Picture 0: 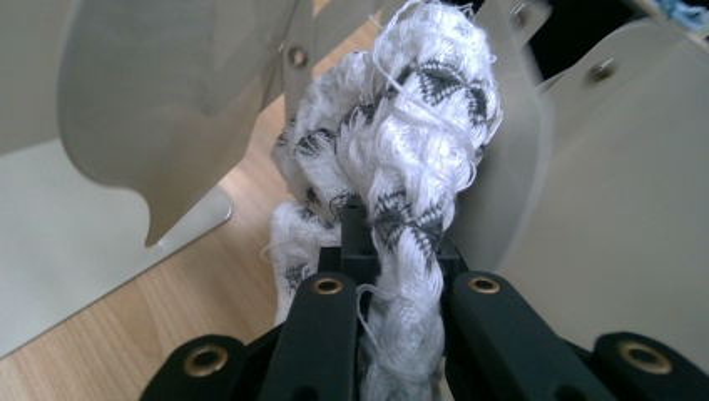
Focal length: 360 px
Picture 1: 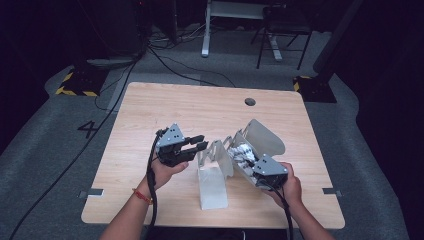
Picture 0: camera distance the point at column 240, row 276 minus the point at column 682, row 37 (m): 0.069
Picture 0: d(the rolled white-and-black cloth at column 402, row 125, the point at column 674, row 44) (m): 0.113
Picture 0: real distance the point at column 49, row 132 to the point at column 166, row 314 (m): 0.112
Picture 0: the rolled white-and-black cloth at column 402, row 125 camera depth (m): 0.077
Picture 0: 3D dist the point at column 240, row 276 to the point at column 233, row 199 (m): 0.048
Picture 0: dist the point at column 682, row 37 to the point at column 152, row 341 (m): 0.229
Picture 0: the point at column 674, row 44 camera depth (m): 0.121
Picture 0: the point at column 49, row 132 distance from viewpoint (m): 0.182
